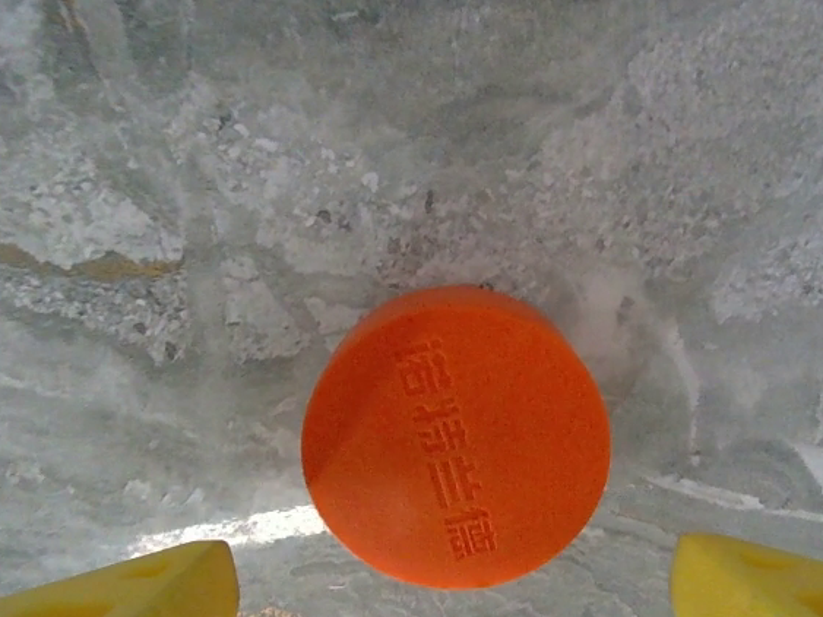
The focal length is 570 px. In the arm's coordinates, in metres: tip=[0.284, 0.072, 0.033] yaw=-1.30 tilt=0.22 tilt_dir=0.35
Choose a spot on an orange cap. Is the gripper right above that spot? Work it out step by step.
Orange cap: pixel (456, 436)
Spot straight below the gripper: (454, 554)
Offset right in the image ≈ 0.001 m
Offset up in the image ≈ 0.022 m
Image right, in the arm's axes = (cos(yaw), sin(yaw)) = (cos(-1.30), sin(-1.30)) = (0.267, -0.964)
Image up, in the arm's axes = (-sin(yaw), cos(yaw)) = (0.964, 0.267)
Move = offset right × image right + offset up × image up = 0.001 × (0.267, -0.964) + 0.022 × (0.964, 0.267) = (0.021, 0.005) m
Goal = tip + move = (0.284, 0.072) + (0.021, 0.005) = (0.305, 0.077) m
Length of the move = √(0.021² + 0.005²) = 0.022 m
Lined up (within 0.02 m)? 0.022 ≥ 0.02, so no
